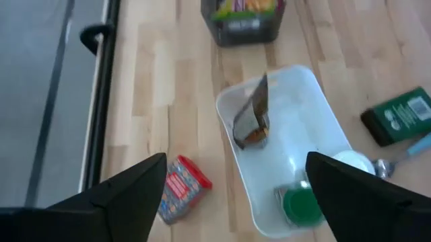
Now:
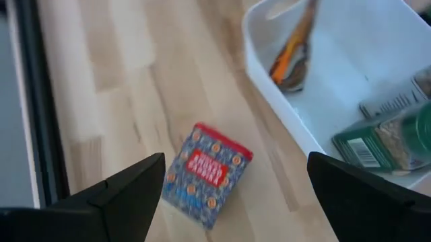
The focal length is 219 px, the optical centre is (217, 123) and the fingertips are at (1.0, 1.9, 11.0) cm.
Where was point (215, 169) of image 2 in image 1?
[181, 187]
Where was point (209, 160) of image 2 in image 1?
[179, 181]
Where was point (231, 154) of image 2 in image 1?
[192, 180]
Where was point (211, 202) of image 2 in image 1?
[172, 208]
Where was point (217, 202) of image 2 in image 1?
[176, 208]
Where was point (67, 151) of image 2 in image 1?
[105, 151]
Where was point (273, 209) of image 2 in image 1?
[219, 227]
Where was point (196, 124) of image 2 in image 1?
[178, 156]
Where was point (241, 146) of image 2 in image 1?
[202, 177]
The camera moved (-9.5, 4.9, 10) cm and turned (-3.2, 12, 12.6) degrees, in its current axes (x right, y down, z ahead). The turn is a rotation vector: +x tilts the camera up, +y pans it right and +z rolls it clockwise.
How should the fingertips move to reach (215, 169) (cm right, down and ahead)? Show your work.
Match in image 1: (181, 187)
Lens distortion: small
Corrected for the turn = (181, 187) rotated by (3.2, -12, -12.6) degrees = (147, 189)
Shift in x = 147 - 215 = -68 px
Pixels from centre = 147 - 217 = -70 px
Depth = (focal length × move right - pixels from centre × move ahead) / shift = (219 × (-9.5) - (-70) × 10) / (-68) = (-2080.5 - (-700)) / (-68) = -1380.5 / (-68) = 20.3 cm
Right of the camera = (x - centre x) × depth / focal length = (215 - 217) × 20.3 / 219 = -0.2 cm
Down from the camera = (y - centre y) × depth / focal length = (169 - 123) × 20.3 / 219 = 4.3 cm
From the fingertips = (right, down, depth) - fingertips = (-0.2, 4.3, 20.3) - (1.0, 1.9, 11.0) = (-1.2, 2.4, 9.3) cm
Is that point where the fingertips would close? no
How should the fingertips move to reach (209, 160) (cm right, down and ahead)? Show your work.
Match in image 1: (179, 181)
Lens distortion: small
Corrected for the turn = (179, 181) rotated by (3.2, -12, -12.6) degrees = (144, 183)
Shift in x = 144 - 209 = -65 px
Pixels from centre = 144 - 217 = -73 px
Depth = (focal length × move right - pixels from centre × move ahead) / shift = (219 × (-9.5) - (-73) × 10) / (-65) = (-2080.5 - (-730)) / (-65) = -1350.5 / (-65) = 20.8 cm
Right of the camera = (x - centre x) × depth / focal length = (209 - 217) × 20.8 / 219 = -0.8 cm
Down from the camera = (y - centre y) × depth / focal length = (160 - 123) × 20.8 / 219 = 3.5 cm
From the fingertips = (right, down, depth) - fingertips = (-0.8, 3.5, 20.8) - (1.0, 1.9, 11.0) = (-1.8, 1.6, 9.8) cm
Is that point where the fingertips would close? no
